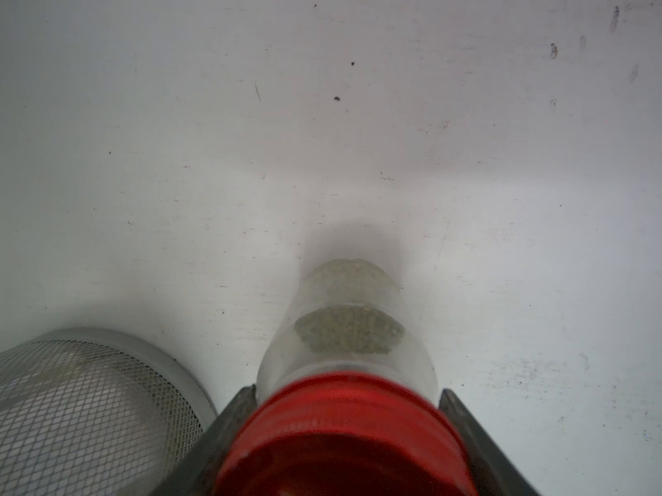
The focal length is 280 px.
depth margin the surface at column 628, row 298 over the surface at column 101, row 422 (centimetres):
3.7
